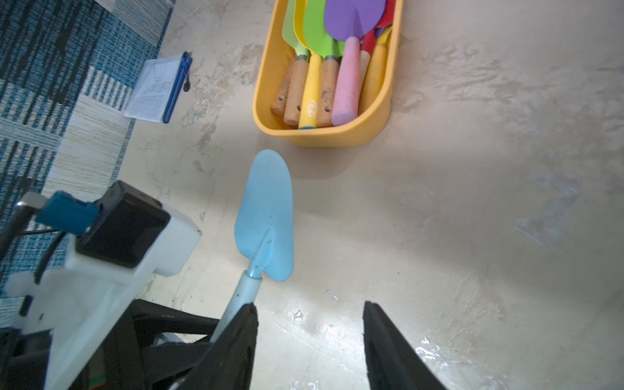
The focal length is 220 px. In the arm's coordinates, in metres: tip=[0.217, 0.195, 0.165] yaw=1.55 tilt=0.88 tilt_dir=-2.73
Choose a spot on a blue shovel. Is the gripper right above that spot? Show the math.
Blue shovel: pixel (263, 228)
Going straight down, the gripper lands at: (377, 290)
Gap right in the picture ≈ -0.077 m
Gap up in the picture ≈ 0.051 m
Picture right, in the arm's axes = (cos(yaw), sin(yaw)) = (cos(1.55), sin(1.55)) = (0.021, 1.000)
Picture up, in the arm's axes = (-sin(yaw), cos(yaw)) = (-1.000, 0.021)
Move = gap right × picture right + gap up × picture up = -0.077 × (0.021, 1.000) + 0.051 × (-1.000, 0.021) = (-0.053, -0.076) m
Goal = tip + move = (0.217, 0.195) + (-0.053, -0.076) = (0.164, 0.119) m
Distance to move = √((-0.053)² + (-0.076)²) = 0.093 m
Lined up (within 0.02 m)? 0.093 ≥ 0.02, so no
